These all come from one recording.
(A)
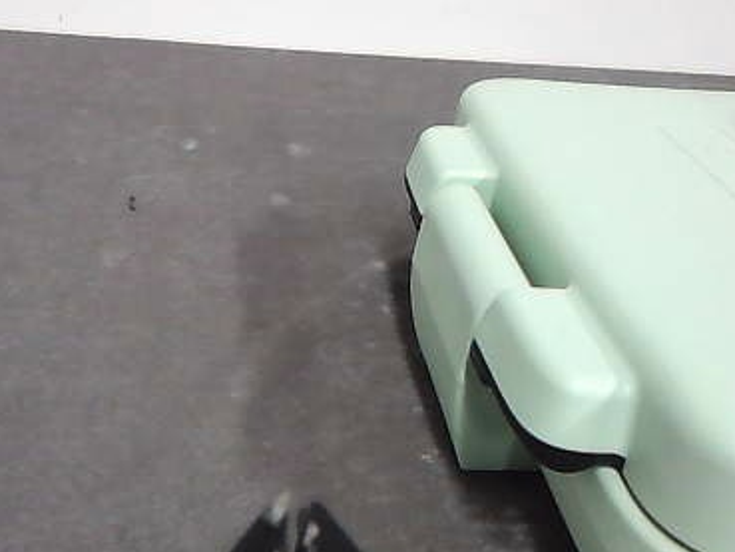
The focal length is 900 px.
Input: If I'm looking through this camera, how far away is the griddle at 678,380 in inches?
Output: 8.8
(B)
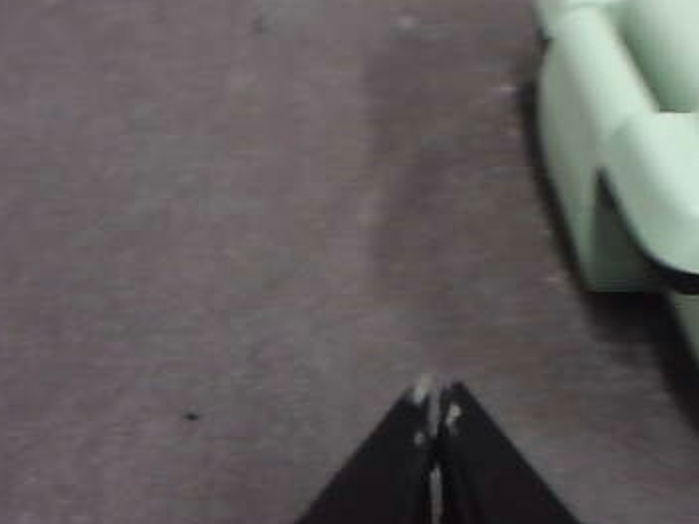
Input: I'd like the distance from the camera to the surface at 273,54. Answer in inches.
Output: 16.8
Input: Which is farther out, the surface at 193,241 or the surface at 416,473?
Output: surface at 193,241
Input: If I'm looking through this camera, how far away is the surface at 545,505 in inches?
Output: 3.5
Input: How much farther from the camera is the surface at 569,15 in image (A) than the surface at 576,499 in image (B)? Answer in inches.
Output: 18.9
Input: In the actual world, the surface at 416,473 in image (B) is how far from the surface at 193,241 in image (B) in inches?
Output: 9.2
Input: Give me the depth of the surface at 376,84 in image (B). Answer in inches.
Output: 16.2
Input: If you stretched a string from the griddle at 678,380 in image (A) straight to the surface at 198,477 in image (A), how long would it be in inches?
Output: 5.9
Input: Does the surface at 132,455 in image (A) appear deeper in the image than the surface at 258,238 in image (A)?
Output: Nope
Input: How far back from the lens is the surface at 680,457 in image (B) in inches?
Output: 10.1
